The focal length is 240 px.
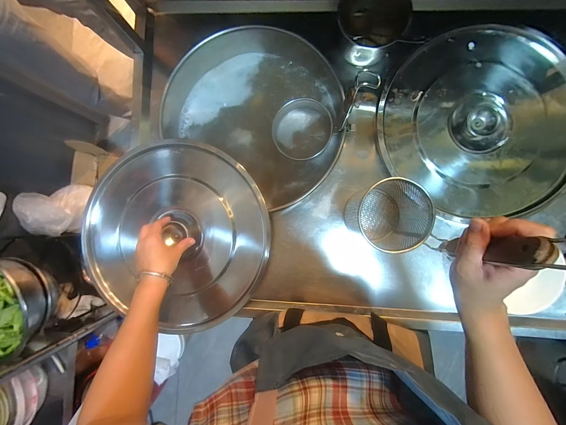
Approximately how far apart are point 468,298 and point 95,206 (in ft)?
2.211

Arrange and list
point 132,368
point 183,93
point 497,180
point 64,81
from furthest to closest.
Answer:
point 64,81 → point 183,93 → point 497,180 → point 132,368

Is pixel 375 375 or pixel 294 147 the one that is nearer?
pixel 375 375

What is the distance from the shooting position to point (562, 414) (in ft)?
3.117

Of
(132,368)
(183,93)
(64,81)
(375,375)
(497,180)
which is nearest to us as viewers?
(375,375)

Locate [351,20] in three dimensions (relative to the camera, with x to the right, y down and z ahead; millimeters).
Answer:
(142, -401, 508)

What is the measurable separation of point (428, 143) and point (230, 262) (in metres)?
0.482

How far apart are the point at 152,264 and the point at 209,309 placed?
0.165 m

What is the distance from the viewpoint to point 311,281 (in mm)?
521

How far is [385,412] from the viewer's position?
0.239 metres

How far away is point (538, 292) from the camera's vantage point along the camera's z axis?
1.539 feet

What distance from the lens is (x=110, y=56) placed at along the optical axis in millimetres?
1365

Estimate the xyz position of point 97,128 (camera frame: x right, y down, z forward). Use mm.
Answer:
(-1039, -471, 1360)

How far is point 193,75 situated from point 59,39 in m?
1.504

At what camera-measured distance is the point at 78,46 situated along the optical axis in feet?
4.772

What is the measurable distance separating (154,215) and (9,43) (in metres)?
0.674

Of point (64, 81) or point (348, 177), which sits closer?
point (348, 177)

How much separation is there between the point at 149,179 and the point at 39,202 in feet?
2.638

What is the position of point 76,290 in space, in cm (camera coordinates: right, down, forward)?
(-98.0, 37.0, 115.1)

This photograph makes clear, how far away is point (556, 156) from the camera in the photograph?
0.468 m

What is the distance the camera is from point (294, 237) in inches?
20.79

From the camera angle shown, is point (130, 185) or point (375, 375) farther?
point (130, 185)

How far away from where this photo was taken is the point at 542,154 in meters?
0.473
